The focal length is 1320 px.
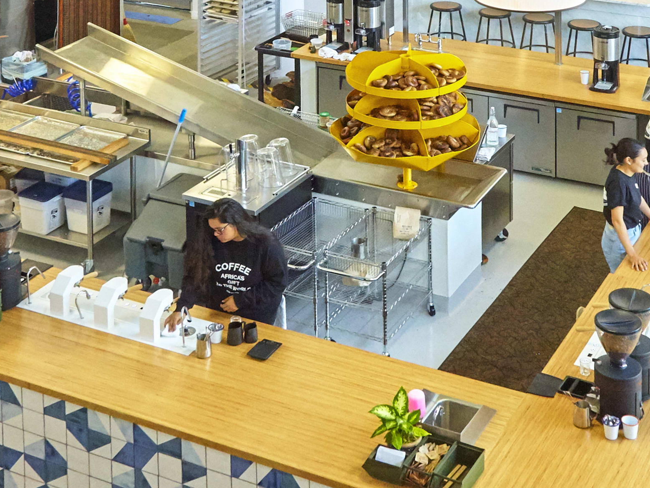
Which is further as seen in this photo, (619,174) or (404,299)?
(404,299)

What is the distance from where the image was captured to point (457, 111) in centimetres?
829

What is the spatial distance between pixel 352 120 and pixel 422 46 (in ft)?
6.83

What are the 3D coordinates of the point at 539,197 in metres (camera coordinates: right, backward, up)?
(1.62, -9.89, 0.35)

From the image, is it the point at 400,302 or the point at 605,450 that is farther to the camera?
the point at 400,302

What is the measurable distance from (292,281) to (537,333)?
1556 millimetres

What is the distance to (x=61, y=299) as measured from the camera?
20.5 ft

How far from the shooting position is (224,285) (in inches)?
258

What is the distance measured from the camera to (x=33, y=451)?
604 cm

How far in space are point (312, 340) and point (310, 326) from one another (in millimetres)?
1612

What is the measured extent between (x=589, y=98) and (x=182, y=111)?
2.99m

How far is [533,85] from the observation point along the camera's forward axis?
32.9 feet

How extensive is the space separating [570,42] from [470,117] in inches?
125

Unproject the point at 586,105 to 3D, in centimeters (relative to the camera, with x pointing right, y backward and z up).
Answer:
(194, -963, 102)

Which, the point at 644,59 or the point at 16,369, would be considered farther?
the point at 644,59

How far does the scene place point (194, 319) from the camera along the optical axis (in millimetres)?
6181

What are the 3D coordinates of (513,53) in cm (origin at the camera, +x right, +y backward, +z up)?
(155, -1077, 157)

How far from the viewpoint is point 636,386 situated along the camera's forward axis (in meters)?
5.06

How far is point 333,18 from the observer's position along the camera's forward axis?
1122cm

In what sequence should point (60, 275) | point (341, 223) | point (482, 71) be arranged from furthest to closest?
point (482, 71) > point (341, 223) > point (60, 275)

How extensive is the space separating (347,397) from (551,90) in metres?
5.00

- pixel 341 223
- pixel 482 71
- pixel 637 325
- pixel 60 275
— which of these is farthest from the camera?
pixel 482 71

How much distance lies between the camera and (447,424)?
5.38 meters
